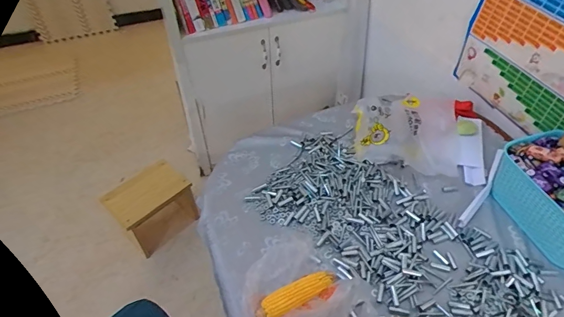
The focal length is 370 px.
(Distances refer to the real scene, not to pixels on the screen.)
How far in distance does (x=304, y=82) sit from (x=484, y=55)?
33.31 inches

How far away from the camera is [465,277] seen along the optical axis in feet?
2.506

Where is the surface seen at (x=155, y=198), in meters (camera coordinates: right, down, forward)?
(-0.523, 0.166, 1.513)

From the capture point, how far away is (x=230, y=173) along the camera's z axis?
98.6 centimetres

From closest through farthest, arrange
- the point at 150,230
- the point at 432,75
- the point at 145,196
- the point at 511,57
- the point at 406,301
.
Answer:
the point at 406,301 < the point at 511,57 < the point at 432,75 < the point at 145,196 < the point at 150,230

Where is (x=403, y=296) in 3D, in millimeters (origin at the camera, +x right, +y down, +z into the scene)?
(245, 280, 743)

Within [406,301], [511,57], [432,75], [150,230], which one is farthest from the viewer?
[150,230]

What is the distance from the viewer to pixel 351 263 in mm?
793

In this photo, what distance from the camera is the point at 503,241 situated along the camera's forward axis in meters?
0.819

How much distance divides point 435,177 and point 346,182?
0.789 feet

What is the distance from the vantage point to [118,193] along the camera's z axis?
5.034 feet

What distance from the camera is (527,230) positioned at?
85.6 centimetres

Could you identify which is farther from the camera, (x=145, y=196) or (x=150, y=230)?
(x=150, y=230)

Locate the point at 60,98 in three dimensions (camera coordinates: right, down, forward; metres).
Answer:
(-1.451, -0.391, 2.405)

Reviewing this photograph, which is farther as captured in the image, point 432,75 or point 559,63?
point 432,75

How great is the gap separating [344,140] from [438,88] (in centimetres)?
47.4

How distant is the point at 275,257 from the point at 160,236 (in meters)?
1.089

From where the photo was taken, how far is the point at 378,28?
152.7 centimetres

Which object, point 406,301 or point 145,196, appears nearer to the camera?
point 406,301

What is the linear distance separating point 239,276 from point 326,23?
1209 mm

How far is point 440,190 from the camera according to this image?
0.937 m

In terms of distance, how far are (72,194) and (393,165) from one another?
145.2cm

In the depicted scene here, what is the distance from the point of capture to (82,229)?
1678 millimetres
